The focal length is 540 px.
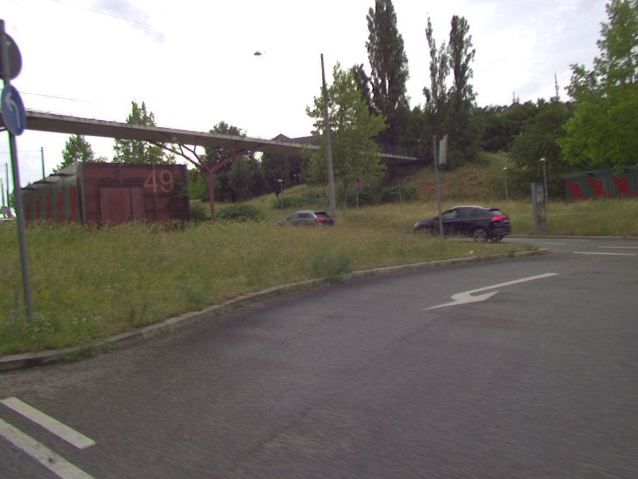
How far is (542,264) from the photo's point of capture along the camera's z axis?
13221 mm

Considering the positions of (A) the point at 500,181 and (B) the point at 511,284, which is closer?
(B) the point at 511,284

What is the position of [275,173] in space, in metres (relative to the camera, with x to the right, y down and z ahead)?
(-5.27, -7.85, 65.68)

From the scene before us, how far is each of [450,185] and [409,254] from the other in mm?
46727

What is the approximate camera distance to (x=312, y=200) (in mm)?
68042

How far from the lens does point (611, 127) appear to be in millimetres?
27055

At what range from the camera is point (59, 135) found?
39.5 m

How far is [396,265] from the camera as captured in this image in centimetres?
1308

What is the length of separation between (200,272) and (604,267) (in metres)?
8.98

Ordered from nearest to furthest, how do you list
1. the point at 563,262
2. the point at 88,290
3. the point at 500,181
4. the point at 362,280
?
the point at 88,290 → the point at 362,280 → the point at 563,262 → the point at 500,181

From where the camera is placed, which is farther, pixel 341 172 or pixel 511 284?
pixel 341 172

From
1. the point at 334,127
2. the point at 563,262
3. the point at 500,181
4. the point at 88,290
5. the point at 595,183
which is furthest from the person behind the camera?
the point at 500,181

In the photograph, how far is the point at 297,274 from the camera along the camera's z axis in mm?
11486

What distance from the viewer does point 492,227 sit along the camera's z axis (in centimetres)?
2150

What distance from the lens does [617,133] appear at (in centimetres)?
2568

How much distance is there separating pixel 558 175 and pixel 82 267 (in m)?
47.8

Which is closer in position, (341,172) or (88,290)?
(88,290)

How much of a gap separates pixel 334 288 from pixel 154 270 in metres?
4.03

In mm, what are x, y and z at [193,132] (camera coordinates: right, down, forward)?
(-10159, -8476, 43419)

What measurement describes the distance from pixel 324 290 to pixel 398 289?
1391 millimetres

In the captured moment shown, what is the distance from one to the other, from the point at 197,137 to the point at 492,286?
37.2 meters

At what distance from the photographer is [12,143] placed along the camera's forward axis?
21.0 ft

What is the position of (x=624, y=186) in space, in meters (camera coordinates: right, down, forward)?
(22.57, -3.81, 39.44)
